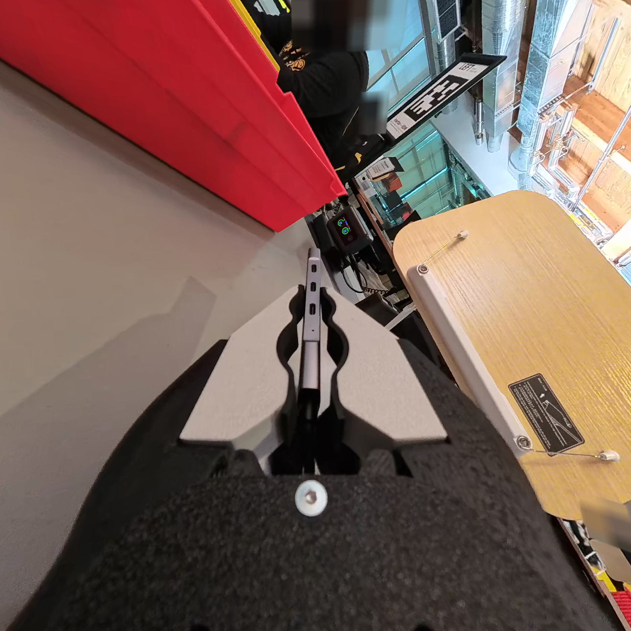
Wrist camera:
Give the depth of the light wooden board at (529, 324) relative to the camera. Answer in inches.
Roughly 11.6 inches

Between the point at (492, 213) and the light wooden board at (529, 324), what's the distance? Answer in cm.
Roughly 15.5 centimetres

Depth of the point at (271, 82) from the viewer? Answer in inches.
Roughly 14.5 inches

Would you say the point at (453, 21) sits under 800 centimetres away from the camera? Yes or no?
Yes

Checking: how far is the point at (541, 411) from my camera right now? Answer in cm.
Roughly 26.5 centimetres

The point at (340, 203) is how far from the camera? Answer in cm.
Roughly 261.0 centimetres

